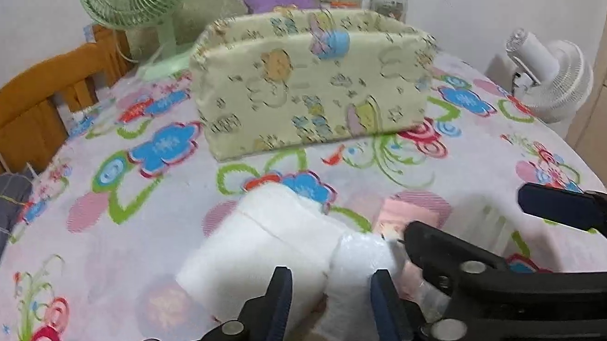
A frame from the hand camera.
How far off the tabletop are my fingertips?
~2.6 centimetres.

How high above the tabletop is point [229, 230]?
~2.5 centimetres.

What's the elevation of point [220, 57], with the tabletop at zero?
~9.3 centimetres.

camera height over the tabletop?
~14.5 centimetres.

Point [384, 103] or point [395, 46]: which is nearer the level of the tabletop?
Point [384, 103].

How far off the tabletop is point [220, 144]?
~2.1 centimetres.

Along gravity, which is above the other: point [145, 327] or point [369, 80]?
Point [369, 80].

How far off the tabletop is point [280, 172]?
~0.0 centimetres.

